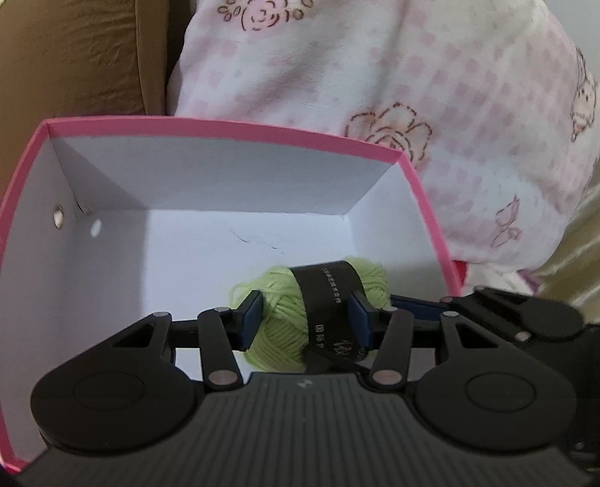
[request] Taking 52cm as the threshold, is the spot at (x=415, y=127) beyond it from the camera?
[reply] no
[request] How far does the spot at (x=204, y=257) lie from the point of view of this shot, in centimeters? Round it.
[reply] It's roughly 23cm from the lens.
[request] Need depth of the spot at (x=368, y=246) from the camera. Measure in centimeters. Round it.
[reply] Somewhere near 27cm.
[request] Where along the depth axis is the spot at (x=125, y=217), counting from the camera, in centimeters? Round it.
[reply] About 22cm from the camera.
